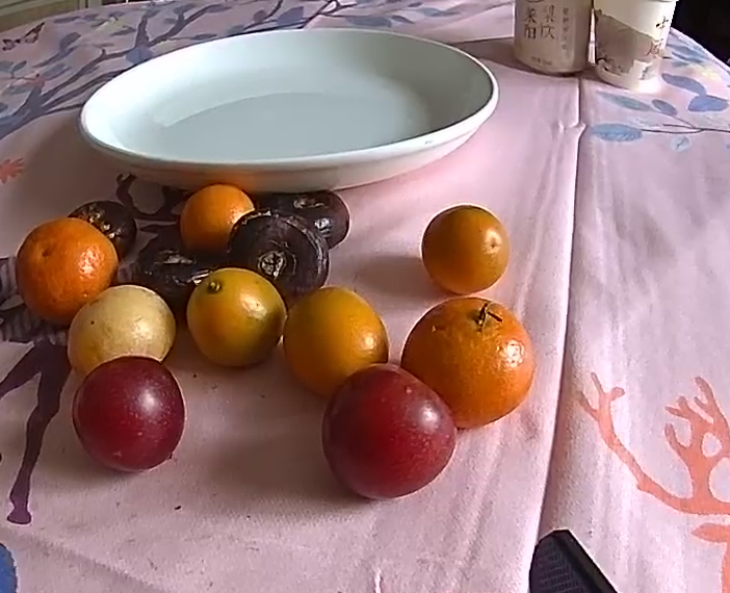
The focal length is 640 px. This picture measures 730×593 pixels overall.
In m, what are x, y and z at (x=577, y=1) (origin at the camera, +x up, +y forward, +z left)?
(0.235, 0.453, -0.174)

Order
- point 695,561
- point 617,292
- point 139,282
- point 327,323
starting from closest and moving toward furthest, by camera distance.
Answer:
point 695,561, point 327,323, point 139,282, point 617,292

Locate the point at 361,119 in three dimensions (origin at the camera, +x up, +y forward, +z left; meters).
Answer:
(0.114, 0.404, 0.000)

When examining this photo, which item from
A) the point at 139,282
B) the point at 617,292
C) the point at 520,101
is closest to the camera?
the point at 139,282

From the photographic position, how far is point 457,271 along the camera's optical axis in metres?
0.263

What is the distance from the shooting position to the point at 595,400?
22.6 cm

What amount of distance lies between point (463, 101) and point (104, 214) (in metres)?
0.225

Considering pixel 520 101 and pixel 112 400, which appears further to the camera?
pixel 520 101

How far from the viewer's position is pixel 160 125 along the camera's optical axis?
1.342 feet

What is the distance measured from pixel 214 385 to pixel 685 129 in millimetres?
364

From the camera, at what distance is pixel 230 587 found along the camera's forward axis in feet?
0.554

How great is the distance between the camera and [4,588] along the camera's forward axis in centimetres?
9.3

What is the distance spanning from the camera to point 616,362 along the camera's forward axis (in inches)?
9.51

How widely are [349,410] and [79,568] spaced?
97mm

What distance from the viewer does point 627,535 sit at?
0.182 metres

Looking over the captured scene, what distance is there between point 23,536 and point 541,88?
0.448 metres

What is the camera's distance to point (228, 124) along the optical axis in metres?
0.404

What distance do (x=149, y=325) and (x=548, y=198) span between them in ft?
0.723

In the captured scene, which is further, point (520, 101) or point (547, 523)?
point (520, 101)

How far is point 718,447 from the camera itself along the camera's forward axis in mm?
208

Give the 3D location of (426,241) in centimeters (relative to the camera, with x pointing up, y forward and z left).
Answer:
(2.3, 27.0, -2.6)

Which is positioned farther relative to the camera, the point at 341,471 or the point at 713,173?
the point at 713,173

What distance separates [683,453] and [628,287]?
92 mm
